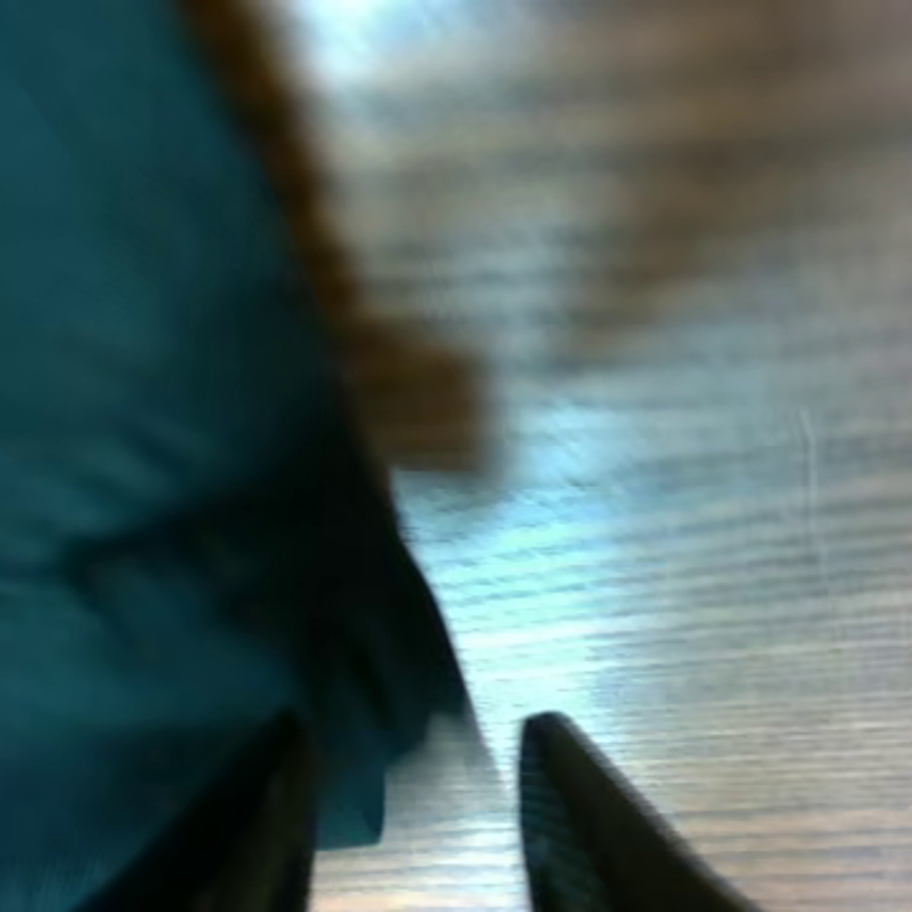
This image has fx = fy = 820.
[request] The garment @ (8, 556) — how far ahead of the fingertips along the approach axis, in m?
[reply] 0.044m
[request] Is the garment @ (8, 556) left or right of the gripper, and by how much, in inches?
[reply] 2.7in left
